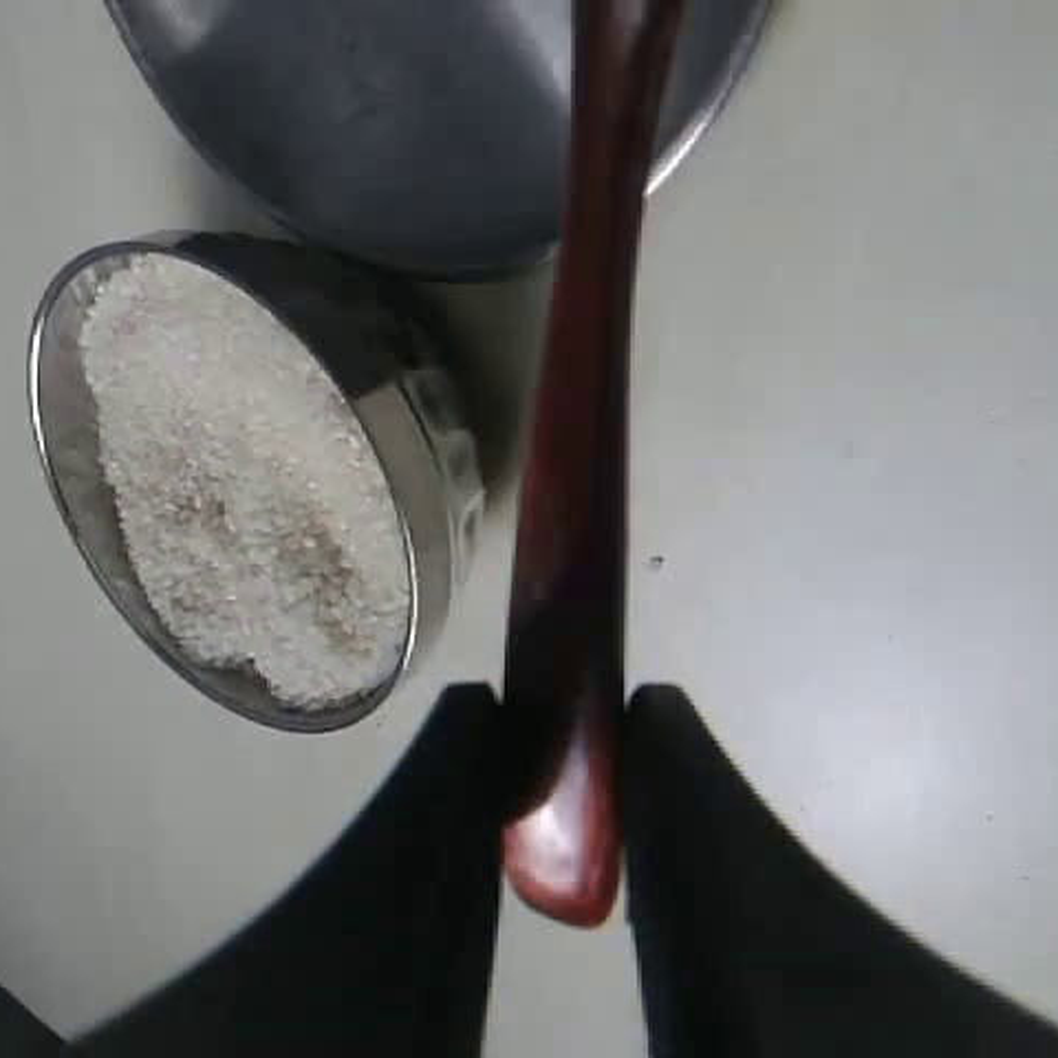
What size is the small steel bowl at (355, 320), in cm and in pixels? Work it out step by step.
True size ≈ 12.7 cm
Opposite edges: (161, 233), (370, 709)
Apparent size = √((370 - 161)² + (709 - 233)²) = 520 px
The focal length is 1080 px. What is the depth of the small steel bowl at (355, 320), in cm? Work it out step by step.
Depth = focal length × true size / apparent size = 1080 × 12.7 / 520 = 26.4 cm
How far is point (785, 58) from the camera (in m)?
0.22
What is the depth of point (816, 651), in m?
0.28
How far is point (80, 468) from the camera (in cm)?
31.9
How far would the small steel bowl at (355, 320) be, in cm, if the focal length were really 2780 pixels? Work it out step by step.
Depth = focal length × true size / apparent size = 2780 × 12.7 / 520 = 67.9 cm
